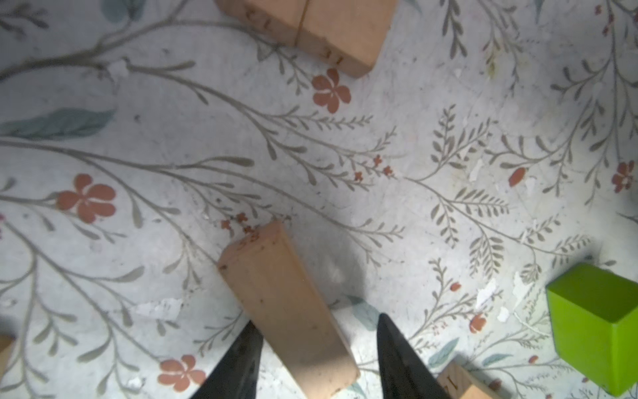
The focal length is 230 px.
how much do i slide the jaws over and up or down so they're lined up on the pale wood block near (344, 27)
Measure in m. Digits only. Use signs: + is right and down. +0.008, -0.100
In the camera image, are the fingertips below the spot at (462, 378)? no
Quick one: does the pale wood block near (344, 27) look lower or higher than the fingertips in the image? higher
